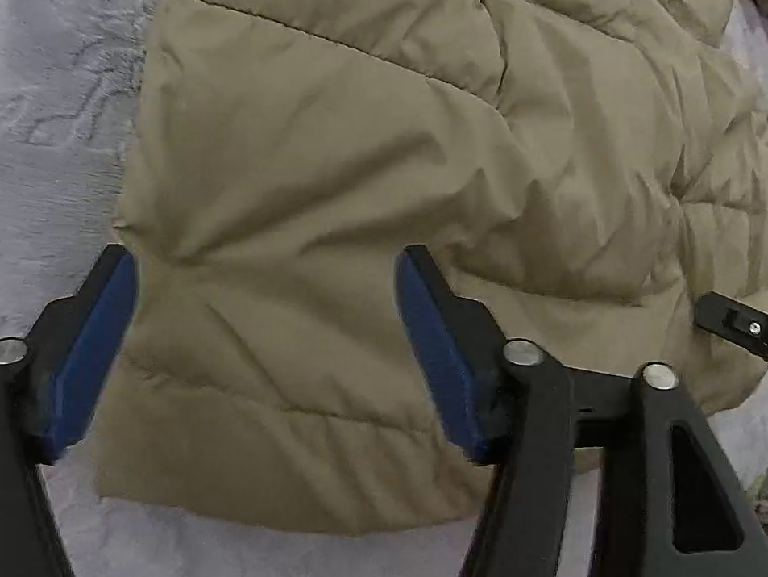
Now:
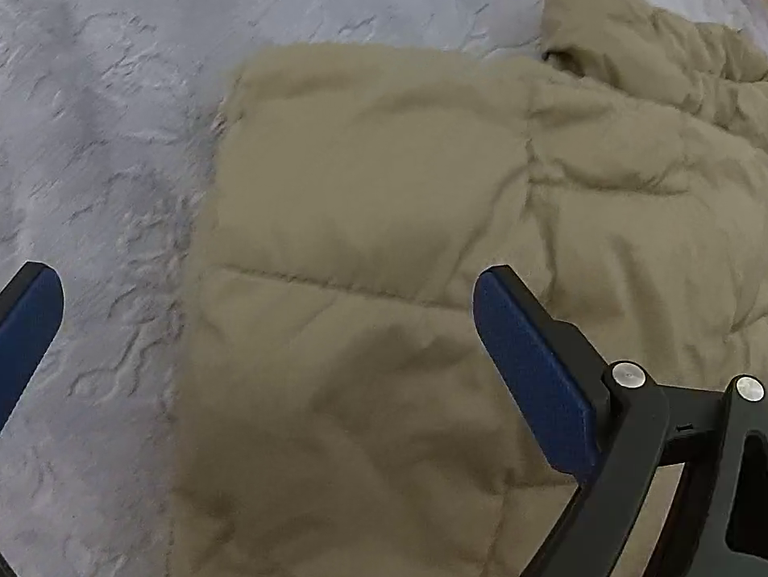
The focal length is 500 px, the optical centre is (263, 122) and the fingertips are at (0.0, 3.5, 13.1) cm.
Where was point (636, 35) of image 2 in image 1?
out of view
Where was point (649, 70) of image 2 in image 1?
out of view
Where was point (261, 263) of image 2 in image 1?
out of view
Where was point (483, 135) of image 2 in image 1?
out of view
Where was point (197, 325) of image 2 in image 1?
[160, 54]
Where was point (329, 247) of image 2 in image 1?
out of view
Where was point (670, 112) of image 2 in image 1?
out of view
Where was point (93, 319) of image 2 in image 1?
[58, 67]
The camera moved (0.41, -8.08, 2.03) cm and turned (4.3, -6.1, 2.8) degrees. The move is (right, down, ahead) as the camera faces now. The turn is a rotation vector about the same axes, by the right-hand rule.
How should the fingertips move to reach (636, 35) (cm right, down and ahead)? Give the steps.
Match in image 1: out of view, so can't triangulate
Depth ~ 22.7 cm
Right of the camera ~ 21.6 cm
Down from the camera ~ -5.0 cm
From the fingertips = (right, down, depth) - fingertips = (21.6, -5.0, 22.7) - (0.0, 3.5, 13.1) = (21.6, -8.5, 9.6) cm
Between the fingers? no
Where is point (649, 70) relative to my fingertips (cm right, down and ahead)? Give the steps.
Match in image 1: out of view, so can't triangulate
Depth ~ 22.1 cm
Right of the camera ~ 22.0 cm
Down from the camera ~ -2.9 cm
From the fingertips = (right, down, depth) - fingertips = (22.0, -2.9, 22.1) - (0.0, 3.5, 13.1) = (22.0, -6.4, 9.0) cm
Between the fingers? no
